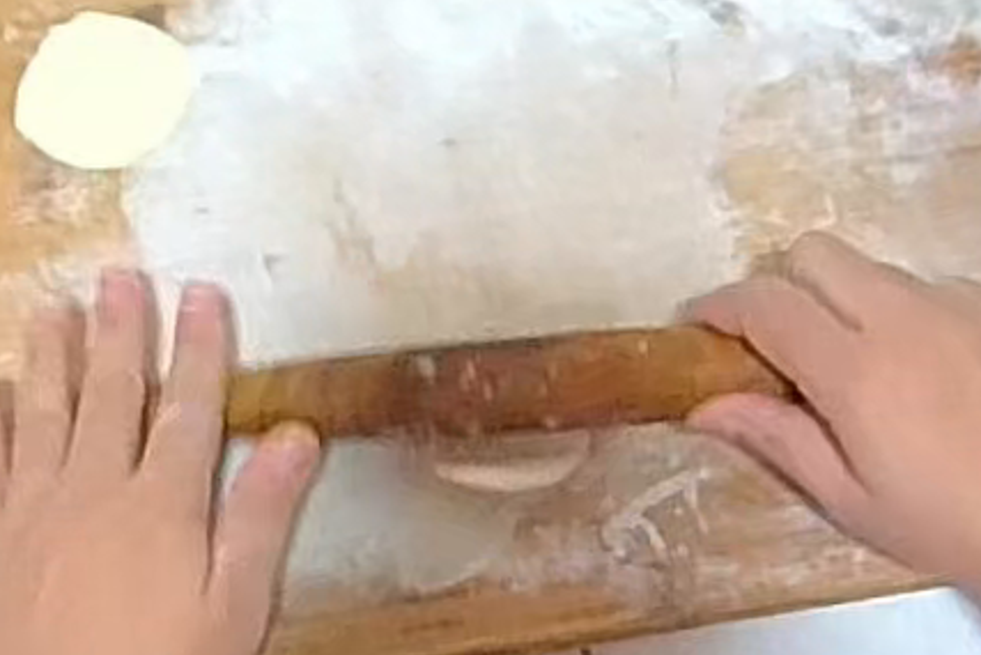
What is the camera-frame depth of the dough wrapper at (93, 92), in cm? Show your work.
Opposite edges: (15, 93), (193, 92)
Real span across the line of sight ~ 6.4 cm
Span in pixels = sqrt((193 - 15)**2 + (93 - 92)**2) = 178 px
Focal length ~ 1470 px
Depth = focal length * real span / span in pixels = 1470 * 6.4 / 178 = 52.9 cm
